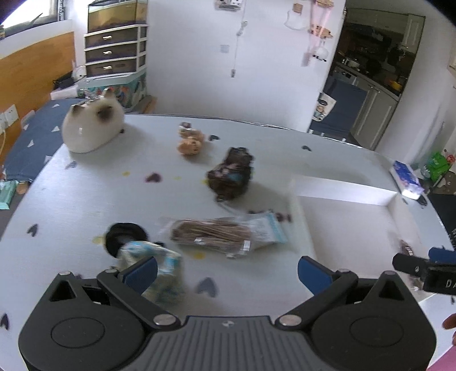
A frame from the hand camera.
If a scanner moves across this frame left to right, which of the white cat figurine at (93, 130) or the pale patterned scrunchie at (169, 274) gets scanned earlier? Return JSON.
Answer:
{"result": "the white cat figurine"}
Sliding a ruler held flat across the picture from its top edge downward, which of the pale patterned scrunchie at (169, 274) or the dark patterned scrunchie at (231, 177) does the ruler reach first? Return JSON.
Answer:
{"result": "the dark patterned scrunchie"}
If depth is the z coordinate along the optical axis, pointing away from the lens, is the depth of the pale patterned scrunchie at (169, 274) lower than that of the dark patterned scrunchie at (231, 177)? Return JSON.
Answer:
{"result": "yes"}
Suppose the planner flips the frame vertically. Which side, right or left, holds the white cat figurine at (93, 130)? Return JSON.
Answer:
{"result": "left"}
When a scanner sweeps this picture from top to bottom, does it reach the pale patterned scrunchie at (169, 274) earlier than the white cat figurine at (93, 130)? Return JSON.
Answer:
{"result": "no"}
